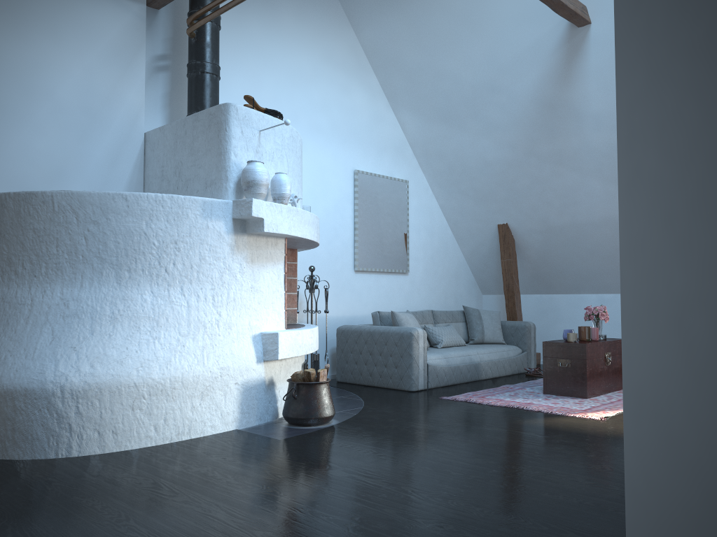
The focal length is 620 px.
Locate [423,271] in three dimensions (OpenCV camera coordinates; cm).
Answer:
(85, 4, 817)

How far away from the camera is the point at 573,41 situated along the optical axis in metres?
6.07

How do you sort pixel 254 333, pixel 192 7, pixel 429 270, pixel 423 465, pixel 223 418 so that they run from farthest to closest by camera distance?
pixel 429 270, pixel 192 7, pixel 254 333, pixel 223 418, pixel 423 465

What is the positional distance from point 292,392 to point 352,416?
2.06ft

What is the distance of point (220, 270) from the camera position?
4.31 metres

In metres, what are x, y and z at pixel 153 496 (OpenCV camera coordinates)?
(-0.93, 1.03, 2.81)

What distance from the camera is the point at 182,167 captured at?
4.80 metres

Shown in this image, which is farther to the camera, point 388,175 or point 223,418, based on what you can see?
point 388,175

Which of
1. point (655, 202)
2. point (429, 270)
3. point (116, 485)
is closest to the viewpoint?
point (655, 202)

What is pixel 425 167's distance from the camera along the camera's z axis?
8.16 m

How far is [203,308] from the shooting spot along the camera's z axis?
4.18m

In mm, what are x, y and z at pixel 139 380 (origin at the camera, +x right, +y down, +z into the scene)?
(-1318, 673, 3741)

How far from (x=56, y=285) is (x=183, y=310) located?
0.79m

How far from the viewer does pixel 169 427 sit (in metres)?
3.86

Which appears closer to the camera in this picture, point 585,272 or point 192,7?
point 192,7

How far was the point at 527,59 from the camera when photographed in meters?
6.44

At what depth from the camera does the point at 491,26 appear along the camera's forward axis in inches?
253

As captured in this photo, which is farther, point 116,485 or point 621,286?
point 116,485

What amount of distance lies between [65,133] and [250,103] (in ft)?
4.77

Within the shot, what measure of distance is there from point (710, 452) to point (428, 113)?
23.7 ft

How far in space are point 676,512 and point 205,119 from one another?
4376 mm

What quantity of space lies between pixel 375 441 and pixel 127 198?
2.23 metres

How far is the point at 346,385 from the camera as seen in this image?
6.40 m
